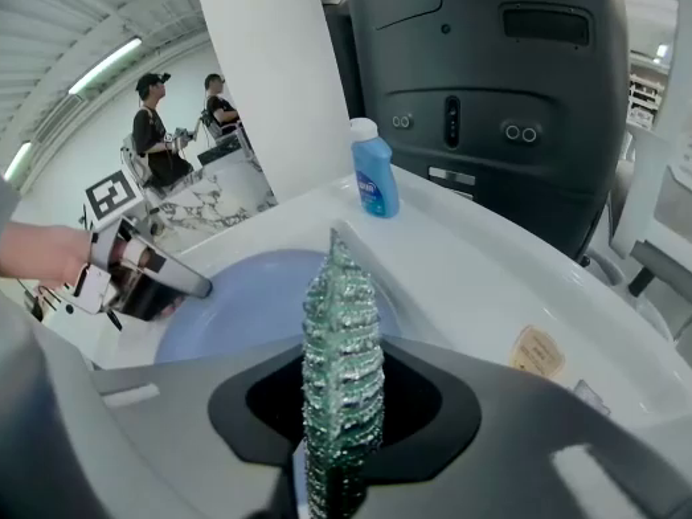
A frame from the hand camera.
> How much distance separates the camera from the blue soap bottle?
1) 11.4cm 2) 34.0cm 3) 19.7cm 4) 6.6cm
3
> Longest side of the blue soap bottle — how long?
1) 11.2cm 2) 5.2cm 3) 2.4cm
1
